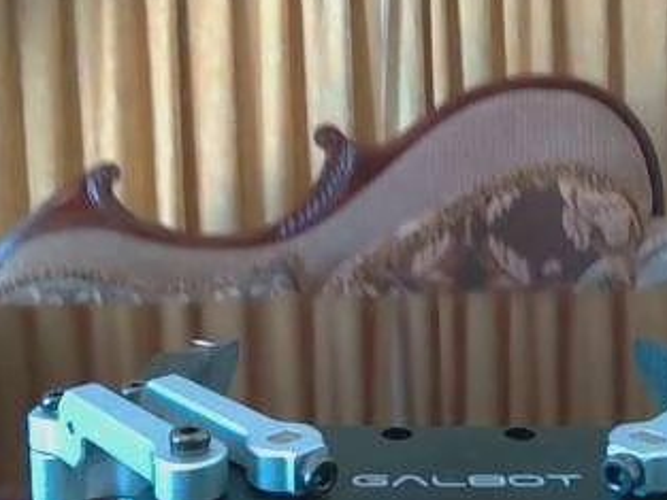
### Estimate the true distance between pixel 209,32 and pixel 310,203.
A) 0.78 m
B) 1.47 m
A

### quick q: pixel 13,379 under 0.3 m from the cam?
A) Yes
B) No
B

### Do you think pixel 310,203 or pixel 459,218 is closer to the camera?
A) pixel 310,203
B) pixel 459,218
B

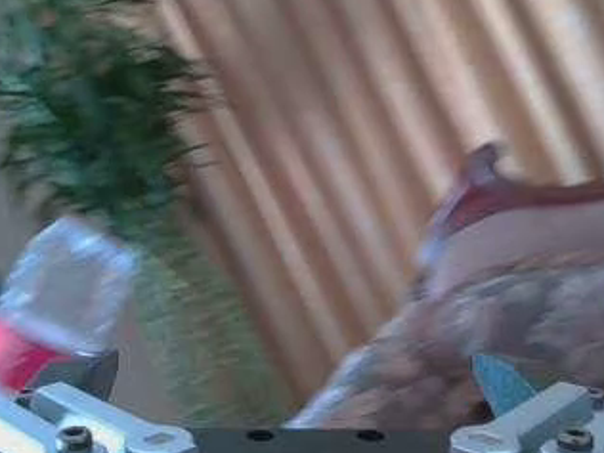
### Estimate the true distance between pixel 192,83 and the leafy potted plant @ 69,94.
A) 1.57 m
B) 0.41 m
C) 0.21 m
D) 0.80 m
B

### quick q: the leafy potted plant @ 69,94 under 1 m from the cam?
A) Yes
B) No
B

### Do you think pixel 536,104 or pixel 541,329 is closer to the camera?
A) pixel 541,329
B) pixel 536,104
A

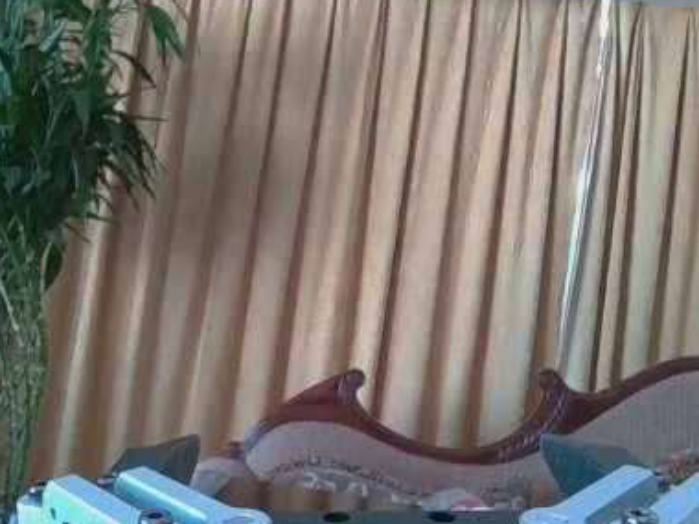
### Estimate the true distance between the potted plant @ 4,293 and pixel 265,111.
A) 0.31 m
B) 0.61 m
C) 1.19 m
D) 0.16 m
C

### quick q: the sofa @ 628,420 under 0.86 m from the cam?
A) No
B) Yes
A

### Do you think pixel 197,269 or the potted plant @ 4,293 is closer to the camera?
A) the potted plant @ 4,293
B) pixel 197,269
A

